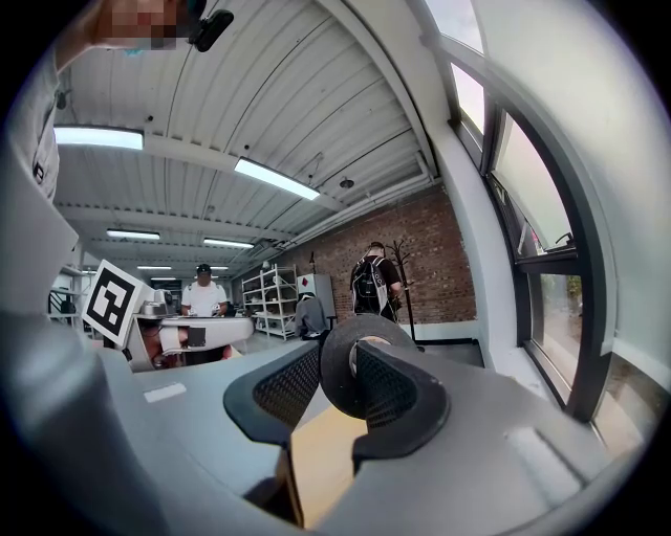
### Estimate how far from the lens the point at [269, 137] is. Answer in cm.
Roughly 149 cm.

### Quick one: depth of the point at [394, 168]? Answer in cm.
Roughly 233 cm.

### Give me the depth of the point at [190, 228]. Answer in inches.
Roughly 109 in.

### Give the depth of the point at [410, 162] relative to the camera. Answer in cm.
Roughly 221 cm.

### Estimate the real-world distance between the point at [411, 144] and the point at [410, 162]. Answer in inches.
Roughly 16 in.

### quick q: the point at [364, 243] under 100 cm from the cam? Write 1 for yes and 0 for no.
0

